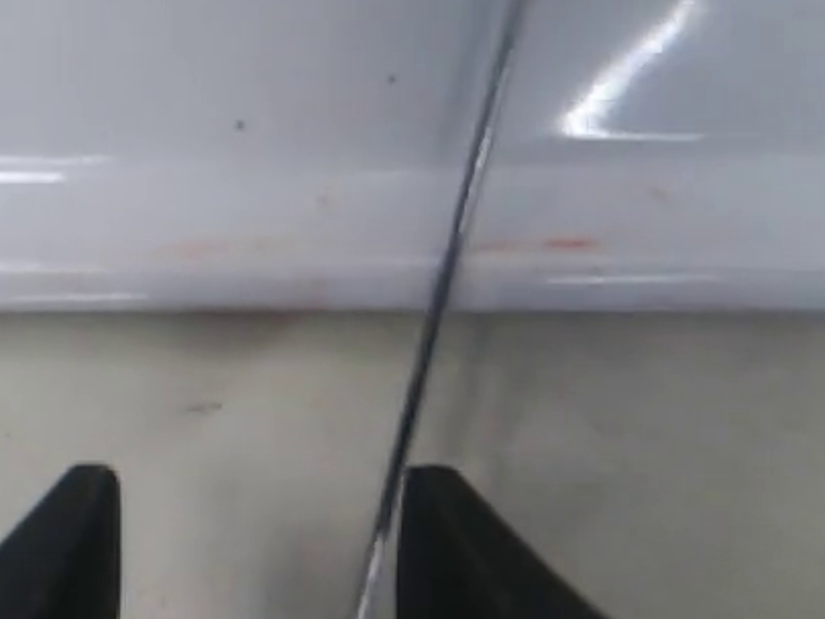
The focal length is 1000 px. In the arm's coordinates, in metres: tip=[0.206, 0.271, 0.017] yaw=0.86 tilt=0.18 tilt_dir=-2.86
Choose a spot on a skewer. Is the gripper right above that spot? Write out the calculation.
Skewer: pixel (432, 314)
Where the gripper would land: (288, 447)
Gap right in the image ≈ 0.020 m
Gap up in the image ≈ 0.021 m
Image right, in the arm's axes = (cos(yaw), sin(yaw)) = (cos(0.86), sin(0.86)) = (0.652, 0.758)
Image up, in the arm's axes = (-sin(yaw), cos(yaw)) = (-0.758, 0.652)
Move = gap right × image right + gap up × image up = 0.020 × (0.652, 0.758) + 0.021 × (-0.758, 0.652) = (-0.003, 0.029) m
Target = tip + move = (0.206, 0.271) + (-0.003, 0.029) = (0.203, 0.300) m
Length of the move = √((-0.003)² + 0.029²) = 0.029 m
Lined up (within 0.02 m)? 0.029 ≥ 0.02, so no
